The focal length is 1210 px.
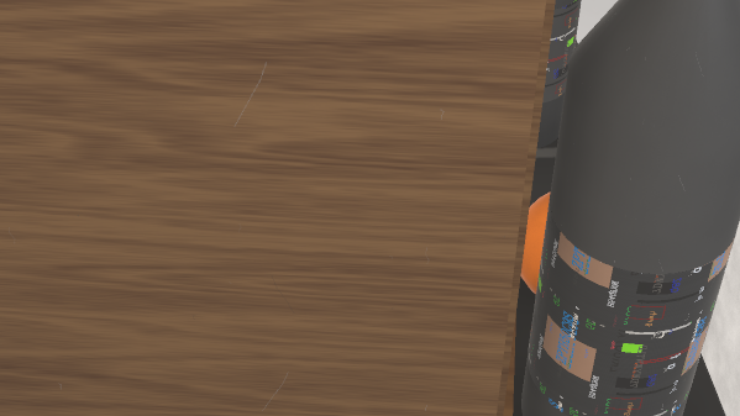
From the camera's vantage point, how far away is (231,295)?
0.440 m

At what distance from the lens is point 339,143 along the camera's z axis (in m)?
0.387

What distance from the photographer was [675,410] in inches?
24.86

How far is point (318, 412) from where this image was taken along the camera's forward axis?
483mm

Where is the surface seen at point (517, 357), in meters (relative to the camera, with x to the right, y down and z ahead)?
(0.086, 0.088, 0.712)

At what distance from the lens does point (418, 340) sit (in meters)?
0.449

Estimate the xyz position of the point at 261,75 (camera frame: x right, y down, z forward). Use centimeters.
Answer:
(-3.3, -4.0, 37.1)

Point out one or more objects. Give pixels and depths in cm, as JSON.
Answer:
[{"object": "bottle", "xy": [645, 205], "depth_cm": 52.0}]

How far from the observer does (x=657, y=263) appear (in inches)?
21.31

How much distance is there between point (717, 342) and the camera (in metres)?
1.461

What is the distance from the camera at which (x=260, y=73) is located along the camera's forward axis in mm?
371
